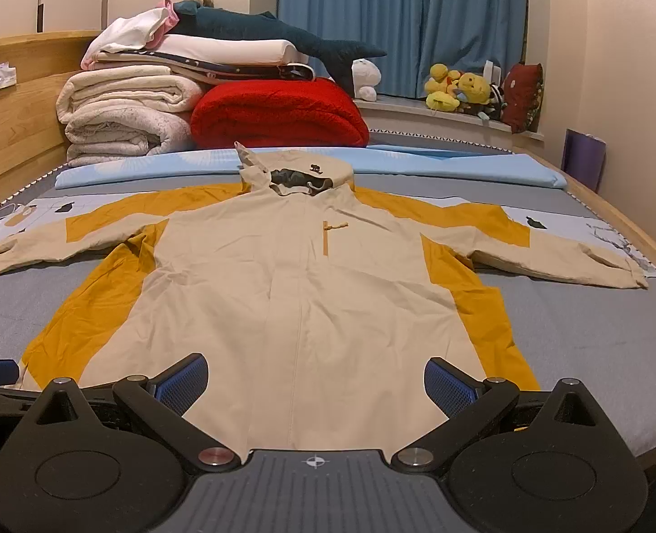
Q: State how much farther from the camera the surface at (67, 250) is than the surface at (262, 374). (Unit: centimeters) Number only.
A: 19.5
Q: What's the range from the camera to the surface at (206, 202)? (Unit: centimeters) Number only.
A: 66.5
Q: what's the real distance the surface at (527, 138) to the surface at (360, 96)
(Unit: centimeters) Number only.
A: 84.4
